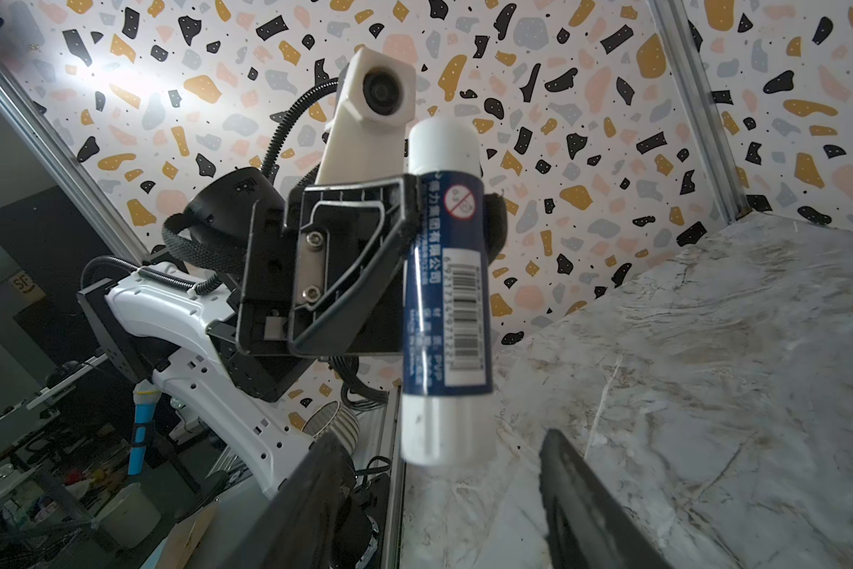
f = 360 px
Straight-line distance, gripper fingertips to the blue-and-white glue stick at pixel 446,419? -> 0.5 inches
